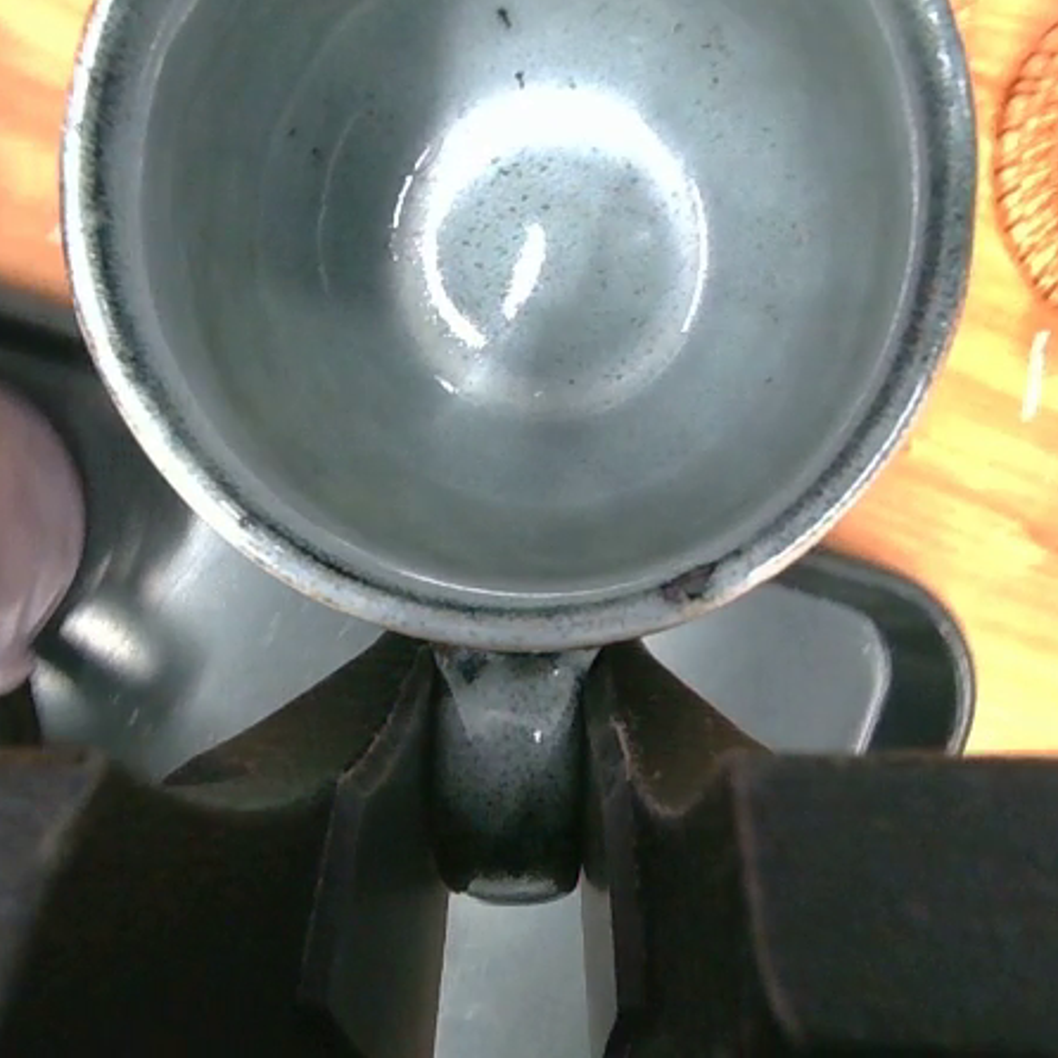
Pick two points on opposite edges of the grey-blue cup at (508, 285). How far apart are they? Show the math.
Actual span ≈ 8.2 cm
Edges: (74, 285), (961, 285)
Span in pixels = 961 - 74 = 887 px
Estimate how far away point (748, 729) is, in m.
0.274
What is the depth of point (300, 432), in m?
0.105
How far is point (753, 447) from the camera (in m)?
0.108
